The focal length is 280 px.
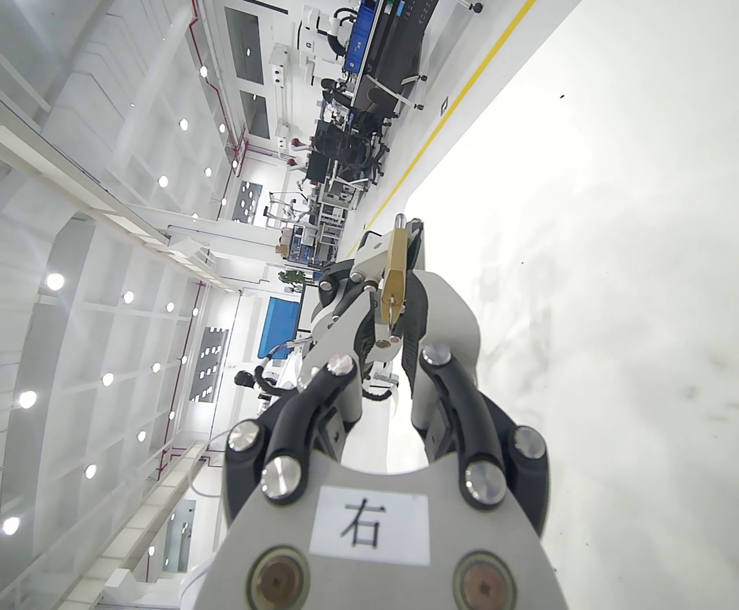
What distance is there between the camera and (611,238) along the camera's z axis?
0.703 ft

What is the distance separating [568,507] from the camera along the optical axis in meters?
0.206

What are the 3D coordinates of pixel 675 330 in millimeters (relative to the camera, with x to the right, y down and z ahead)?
(194, 27, 164)

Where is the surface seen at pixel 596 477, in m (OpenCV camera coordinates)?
(0.167, 0.140, 0.191)

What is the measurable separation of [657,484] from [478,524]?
19.0cm

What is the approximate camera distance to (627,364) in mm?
188

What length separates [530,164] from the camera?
0.318 meters

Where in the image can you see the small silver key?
(392, 307)

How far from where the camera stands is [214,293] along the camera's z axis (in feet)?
23.275

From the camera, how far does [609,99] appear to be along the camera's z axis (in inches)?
9.12

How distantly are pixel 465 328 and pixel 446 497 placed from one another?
0.187 feet

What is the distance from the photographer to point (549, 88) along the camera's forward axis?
0.999ft

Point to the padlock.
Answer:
(395,272)

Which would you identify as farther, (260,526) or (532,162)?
(532,162)

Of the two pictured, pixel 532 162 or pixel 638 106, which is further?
pixel 532 162

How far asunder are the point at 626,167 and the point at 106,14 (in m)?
5.834

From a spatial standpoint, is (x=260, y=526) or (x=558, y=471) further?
(x=558, y=471)

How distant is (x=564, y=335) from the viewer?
0.799ft

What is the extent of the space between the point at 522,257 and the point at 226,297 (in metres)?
7.821
